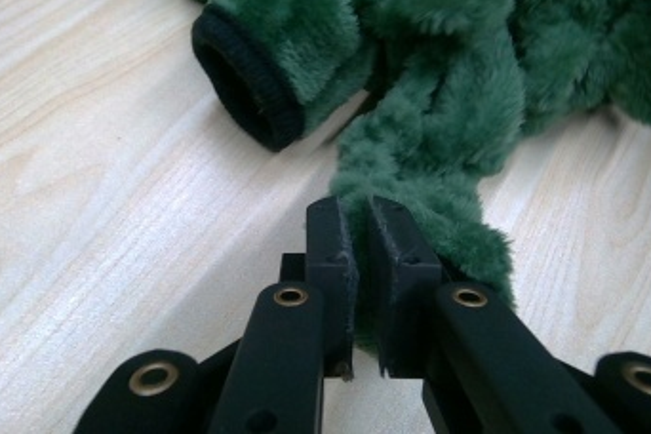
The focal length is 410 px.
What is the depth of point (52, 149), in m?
0.140
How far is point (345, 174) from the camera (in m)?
0.117
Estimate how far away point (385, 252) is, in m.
0.085
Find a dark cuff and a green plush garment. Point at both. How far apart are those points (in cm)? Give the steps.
Dark cuff: at (248, 80), depth ≈ 12.0 cm
Green plush garment: at (482, 56), depth ≈ 11.6 cm
Difference across the image ≈ 6.7 cm
Depth difference = 12.0 - 11.6 = 0.4 cm
Distance = √(difference across the image² + depth difference²) = √(6.7² + 0.4²) = 6.7 cm
